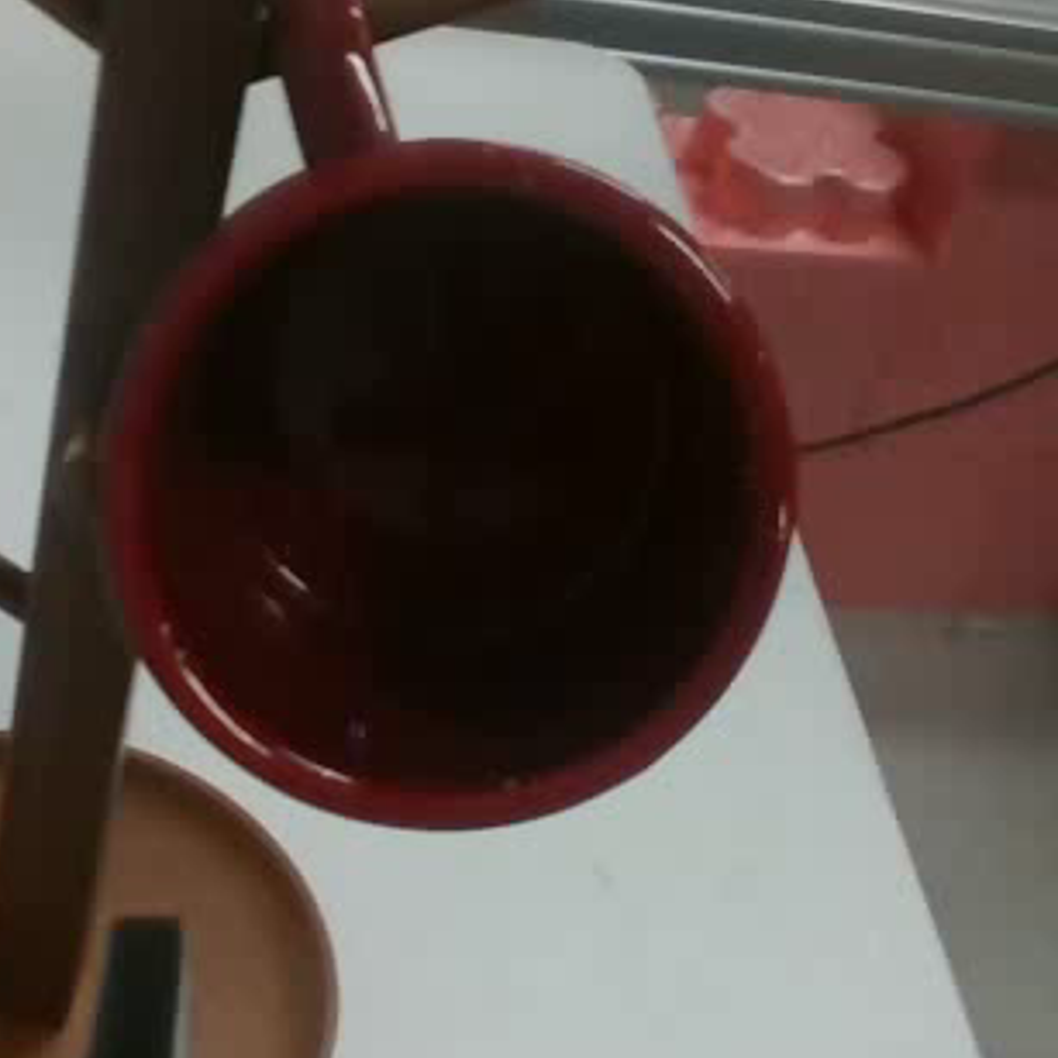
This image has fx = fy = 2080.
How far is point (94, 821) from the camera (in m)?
0.44
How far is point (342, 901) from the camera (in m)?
0.55
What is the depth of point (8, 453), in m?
0.66
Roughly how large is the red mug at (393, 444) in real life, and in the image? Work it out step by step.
Actual size ≈ 9.6 cm
Edges: (174, 279), (722, 692)
Size in pixels = sqrt((722 - 174)^2 + (692 - 279)^2) = 686 px
